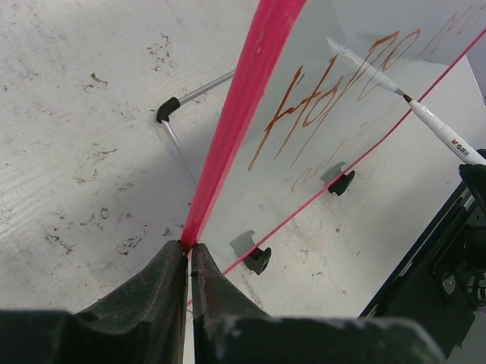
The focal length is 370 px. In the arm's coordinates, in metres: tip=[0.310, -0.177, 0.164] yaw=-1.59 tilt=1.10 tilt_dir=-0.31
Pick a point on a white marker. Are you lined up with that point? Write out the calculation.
White marker: pixel (455, 143)
Spot straight below the gripper: (96, 253)
Gap right in the image ≈ 0.214 m
Gap up in the image ≈ 0.081 m
Image right, in the arm's axes = (cos(yaw), sin(yaw)) = (cos(-1.59), sin(-1.59)) = (-0.019, -1.000)
Image up, in the arm's axes = (-sin(yaw), cos(yaw)) = (1.000, -0.019)
Move = gap right * image right + gap up * image up = 0.214 * (-0.019, -1.000) + 0.081 * (1.000, -0.019) = (0.077, -0.216) m
Goal = tip + move = (0.310, -0.177) + (0.077, -0.216) = (0.387, -0.393) m
Length of the move = sqrt(0.077^2 + (-0.216)^2) = 0.229 m
Lined up (within 0.02 m)? 0.229 >= 0.02, so no
